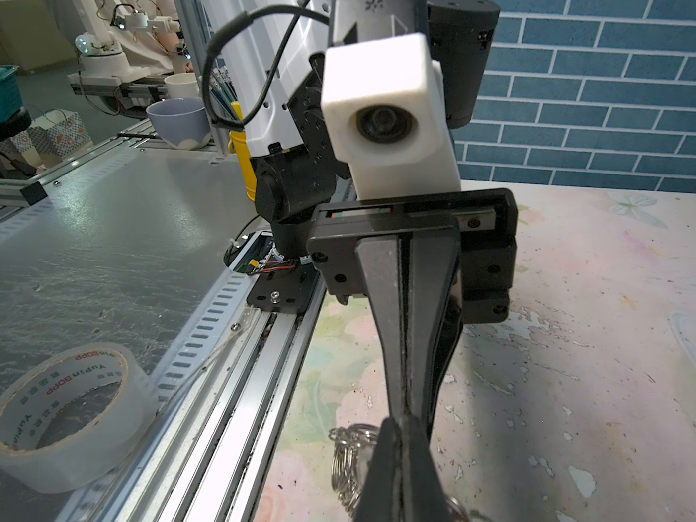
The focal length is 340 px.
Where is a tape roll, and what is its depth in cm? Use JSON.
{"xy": [58, 468], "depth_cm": 23.7}
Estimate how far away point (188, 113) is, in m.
0.68
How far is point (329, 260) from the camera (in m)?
0.16
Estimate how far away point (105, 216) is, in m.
0.52
